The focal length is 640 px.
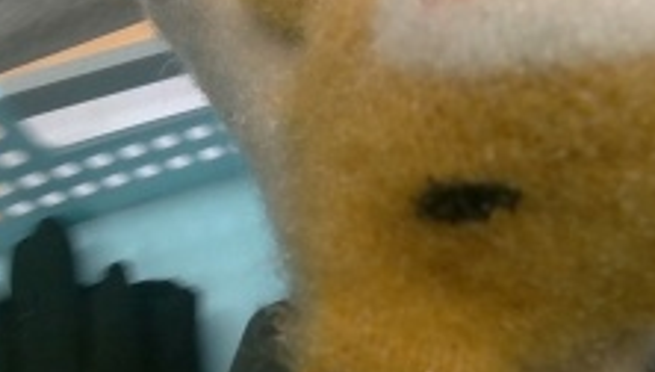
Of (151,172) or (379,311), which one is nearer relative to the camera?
(379,311)

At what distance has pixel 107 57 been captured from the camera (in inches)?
9.96

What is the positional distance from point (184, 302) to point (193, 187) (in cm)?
6.9

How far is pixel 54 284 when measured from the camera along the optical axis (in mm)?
273

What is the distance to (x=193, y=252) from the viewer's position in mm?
298

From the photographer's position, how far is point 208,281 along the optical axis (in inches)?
11.38

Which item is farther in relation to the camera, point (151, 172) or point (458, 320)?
point (151, 172)

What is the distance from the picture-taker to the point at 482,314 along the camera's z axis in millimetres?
58

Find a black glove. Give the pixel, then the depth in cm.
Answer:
(66, 317), 26.3 cm

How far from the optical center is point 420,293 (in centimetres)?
5.8

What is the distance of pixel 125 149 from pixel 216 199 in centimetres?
4.6

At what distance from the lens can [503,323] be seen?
5.8 centimetres

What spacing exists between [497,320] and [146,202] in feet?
0.911

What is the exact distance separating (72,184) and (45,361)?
3.29 inches

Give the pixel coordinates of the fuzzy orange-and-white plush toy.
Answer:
(535, 199)

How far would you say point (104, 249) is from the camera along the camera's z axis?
30.7 cm

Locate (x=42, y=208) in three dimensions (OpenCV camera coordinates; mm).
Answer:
(-130, 11, 308)

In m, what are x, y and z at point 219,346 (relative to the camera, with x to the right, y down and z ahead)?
(-0.045, 0.068, 0.272)
